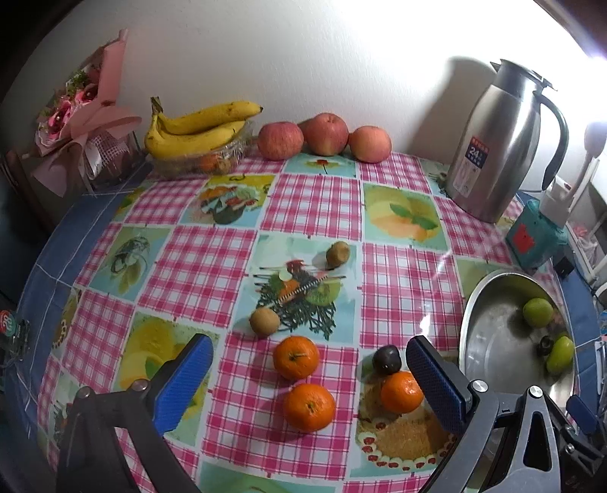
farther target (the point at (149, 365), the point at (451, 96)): point at (451, 96)
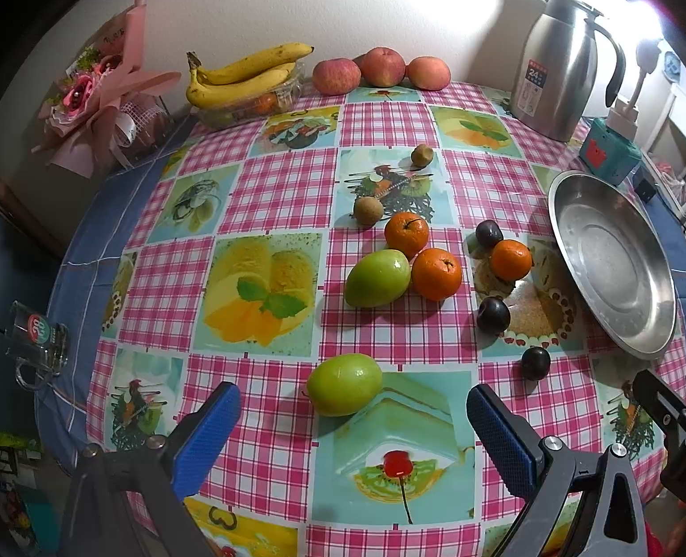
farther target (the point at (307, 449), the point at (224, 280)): point at (224, 280)
